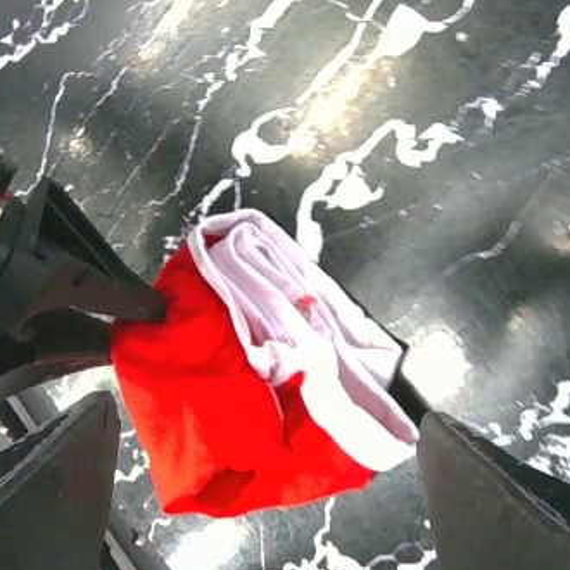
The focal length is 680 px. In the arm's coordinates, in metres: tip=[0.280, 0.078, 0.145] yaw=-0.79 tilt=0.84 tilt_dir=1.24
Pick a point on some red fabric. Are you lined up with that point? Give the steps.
Red fabric: at (234, 444)
Spot straight below the gripper: (416, 343)
Error right in the image ≈ -0.057 m
Error up in the image ≈ -0.036 m
Image right, in the arm's axes = (cos(yaw), sin(yaw)) = (cos(-0.79), sin(-0.79)) = (0.704, -0.710)
Image up, in the arm's axes = (-sin(yaw), cos(yaw)) = (0.710, 0.704)
Move = error right × image right + error up × image up = -0.057 × (0.704, -0.710) + (-0.036) × (0.710, 0.704) = (-0.066, 0.015) m
Target = tip + move = (0.280, 0.078) + (-0.066, 0.015) = (0.214, 0.093) m
Distance to move = √((-0.066)² + 0.015²) = 0.068 m
Lined up (within 0.02 m)? 0.068 ≥ 0.02, so no
